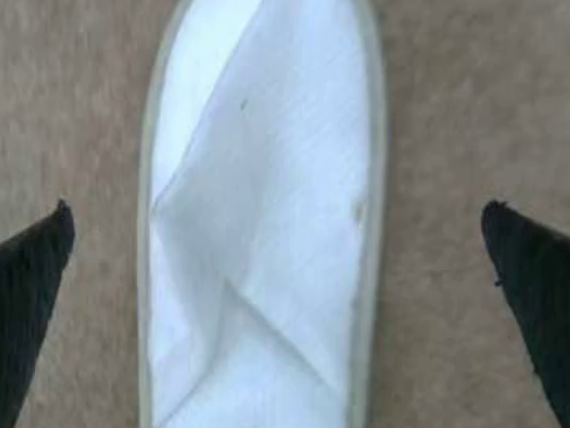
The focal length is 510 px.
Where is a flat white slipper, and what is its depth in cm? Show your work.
Position in the image: (260, 270)
Edge pixels: (137, 239), (380, 250)
Size in pixels = √((380 − 137)² + (250 − 239)²) = 243 px
Real size ≈ 9.6 cm
Distance = focal length × real size ÷ size in pixels = 510 × 9.6 ÷ 243 = 20.1 cm
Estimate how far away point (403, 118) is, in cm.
22.0
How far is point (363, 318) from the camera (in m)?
0.192
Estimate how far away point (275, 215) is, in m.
0.193
